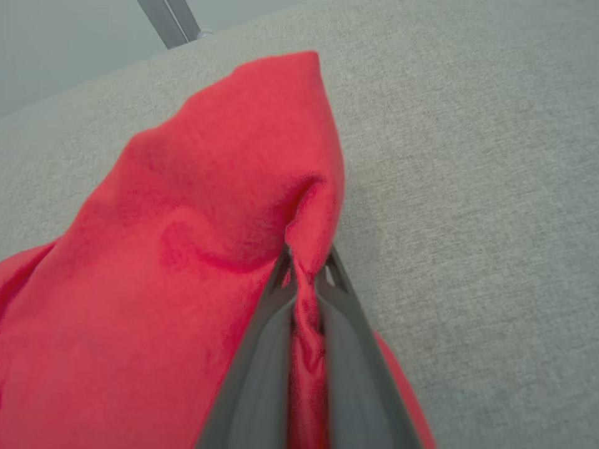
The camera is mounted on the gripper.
For my depth test, please say which of pixel (415,40) and pixel (505,404) is the farther object. Use a full sentence.
Comparing pixel (415,40) with pixel (505,404), the object at greater depth is pixel (415,40).
What's the z-distance of pixel (551,429) from the camera? Use a full sentence.
Pixel (551,429) sits 11.0 cm from the camera.
how far pixel (415,40) from pixel (500,284)
Use a full sentence.
The Euclidean distance from pixel (415,40) to pixel (500,284) measures 17.9 cm.
Tell me the distance from the camera to pixel (461,381). Use a full sentence.
Measured from the camera, pixel (461,381) is 12.2 cm away.
Quick check: how far is pixel (535,391) from pixel (558,349)? Use a full sentence.
The 3D distance between pixel (535,391) and pixel (558,349) comes to 2.0 cm.
What's the range from the camera to pixel (500,284)? Use a full sentence.
Pixel (500,284) appears at a camera distance of 13.4 cm.
Judging from the image, how far is pixel (505,404) from pixel (551,429)? Use a full sentence.
The Euclidean distance from pixel (505,404) to pixel (551,429) measures 1.7 cm.
How far is pixel (535,391) from where the picture was taken? Use a full sentence.
In this image, the depth of pixel (535,391) is roughly 11.6 cm.
